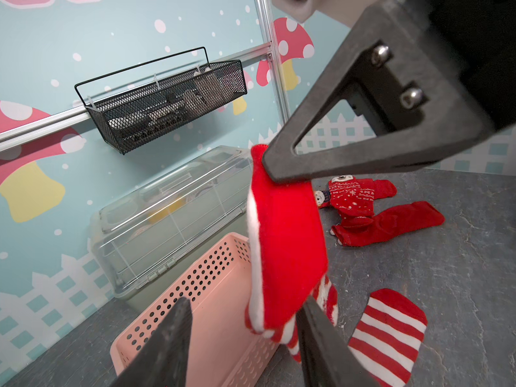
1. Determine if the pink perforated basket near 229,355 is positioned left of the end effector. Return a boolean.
true
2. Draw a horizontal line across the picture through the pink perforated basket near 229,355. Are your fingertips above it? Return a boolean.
True.
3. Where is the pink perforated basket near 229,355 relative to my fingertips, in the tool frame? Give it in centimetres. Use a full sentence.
Measured from the fingertips in the end effector's frame, the pink perforated basket near 229,355 lies 2.1 centimeters left, 31.4 centimeters down and 14.4 centimeters forward.
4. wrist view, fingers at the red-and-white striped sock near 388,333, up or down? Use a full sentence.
Seen from the hand camera, aiming at the red-and-white striped sock near 388,333 calls for a shift down.
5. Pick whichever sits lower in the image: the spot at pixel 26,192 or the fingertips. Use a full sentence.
In the image, the fingertips appear lower than the spot at pixel 26,192.
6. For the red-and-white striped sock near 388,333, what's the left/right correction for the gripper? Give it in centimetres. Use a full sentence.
The lateral shift required before the jaws line up with the red-and-white striped sock near 388,333 is 21.8 centimeters right.
